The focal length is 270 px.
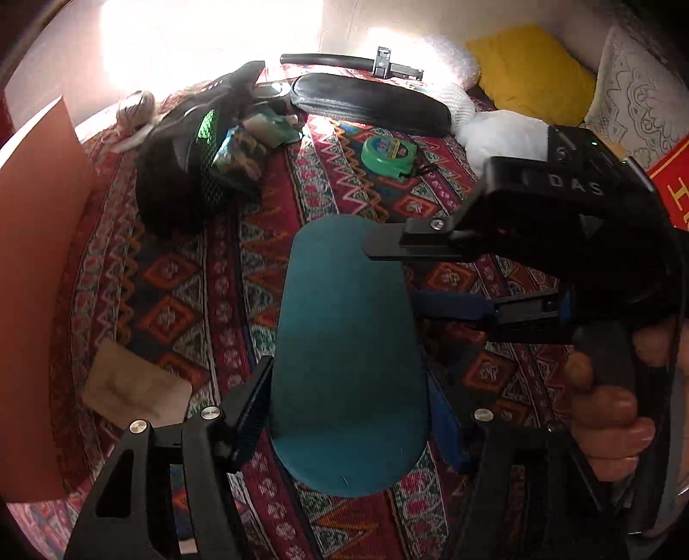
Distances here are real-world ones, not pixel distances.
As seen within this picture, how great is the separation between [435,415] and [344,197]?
182 mm

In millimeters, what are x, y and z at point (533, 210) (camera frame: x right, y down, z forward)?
(66, -29, 73)

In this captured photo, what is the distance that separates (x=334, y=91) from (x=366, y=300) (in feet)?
0.969

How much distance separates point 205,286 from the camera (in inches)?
6.23

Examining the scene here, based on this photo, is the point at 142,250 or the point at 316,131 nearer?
the point at 142,250

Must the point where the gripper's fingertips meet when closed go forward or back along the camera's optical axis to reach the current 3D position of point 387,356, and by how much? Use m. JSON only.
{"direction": "back", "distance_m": 0.028}

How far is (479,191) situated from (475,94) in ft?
2.329

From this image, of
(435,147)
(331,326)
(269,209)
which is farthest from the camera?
(435,147)

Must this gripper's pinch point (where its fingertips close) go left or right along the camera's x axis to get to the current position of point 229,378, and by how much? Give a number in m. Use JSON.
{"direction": "left", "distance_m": 0.065}

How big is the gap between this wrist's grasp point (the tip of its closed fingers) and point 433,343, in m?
0.071

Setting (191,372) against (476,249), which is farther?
(191,372)

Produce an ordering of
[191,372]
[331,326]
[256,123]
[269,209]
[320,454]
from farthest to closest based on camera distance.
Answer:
[256,123], [269,209], [191,372], [331,326], [320,454]

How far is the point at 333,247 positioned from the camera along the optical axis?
143mm

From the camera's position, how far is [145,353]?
13.0 cm

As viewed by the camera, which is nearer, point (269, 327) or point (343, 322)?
point (343, 322)

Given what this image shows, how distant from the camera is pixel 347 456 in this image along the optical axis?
0.267 feet

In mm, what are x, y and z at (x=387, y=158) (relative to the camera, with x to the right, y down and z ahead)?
(42, -129, 233)

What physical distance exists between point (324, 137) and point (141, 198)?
0.635ft

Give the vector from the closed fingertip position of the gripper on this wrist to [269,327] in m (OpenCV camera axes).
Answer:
(-0.044, -0.014, 0.024)

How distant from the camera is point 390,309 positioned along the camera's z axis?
0.385 feet

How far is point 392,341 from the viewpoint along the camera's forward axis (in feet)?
0.352

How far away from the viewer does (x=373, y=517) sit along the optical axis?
111 millimetres

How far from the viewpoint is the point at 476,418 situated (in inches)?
2.68

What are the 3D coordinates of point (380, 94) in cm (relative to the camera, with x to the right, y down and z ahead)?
(4.8, -26.2, 27.9)

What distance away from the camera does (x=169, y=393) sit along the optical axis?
4.84 inches

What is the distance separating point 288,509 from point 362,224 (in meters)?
0.171

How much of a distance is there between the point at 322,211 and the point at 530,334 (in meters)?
0.174
